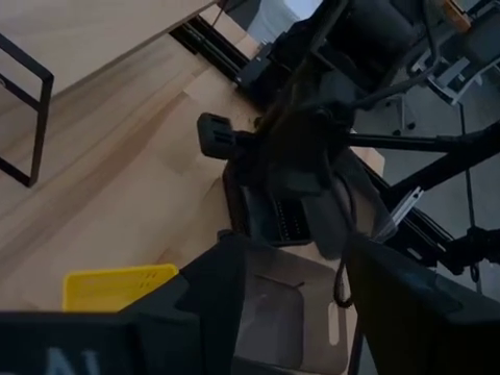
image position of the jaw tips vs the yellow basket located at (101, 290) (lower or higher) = Higher
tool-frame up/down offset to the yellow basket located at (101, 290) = Down: 17 centimeters
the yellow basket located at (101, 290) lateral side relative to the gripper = Left
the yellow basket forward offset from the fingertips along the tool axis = 21 centimeters
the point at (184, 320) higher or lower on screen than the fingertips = Lower
